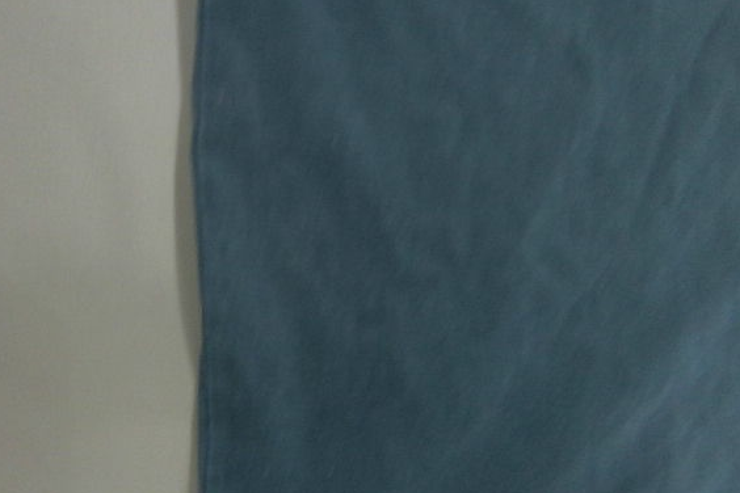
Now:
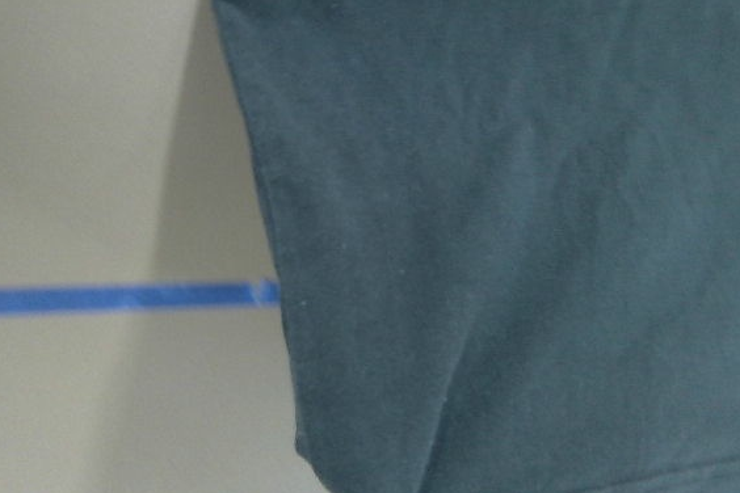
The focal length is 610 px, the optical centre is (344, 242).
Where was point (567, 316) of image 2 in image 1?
out of view
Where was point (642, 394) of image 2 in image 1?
out of view
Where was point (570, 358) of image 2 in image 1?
out of view
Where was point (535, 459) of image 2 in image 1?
out of view
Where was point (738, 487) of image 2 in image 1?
out of view
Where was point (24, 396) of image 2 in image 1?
out of view
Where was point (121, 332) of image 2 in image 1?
out of view
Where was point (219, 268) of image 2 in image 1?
out of view
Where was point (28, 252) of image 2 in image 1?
out of view
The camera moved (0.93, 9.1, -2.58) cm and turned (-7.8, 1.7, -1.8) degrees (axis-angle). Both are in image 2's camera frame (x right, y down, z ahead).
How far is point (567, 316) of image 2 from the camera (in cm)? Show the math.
Match in image 1: out of view, so can't triangulate
Depth ≈ 25.9 cm
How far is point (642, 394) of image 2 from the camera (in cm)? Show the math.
Match in image 1: out of view, so can't triangulate
Depth ≈ 27.3 cm
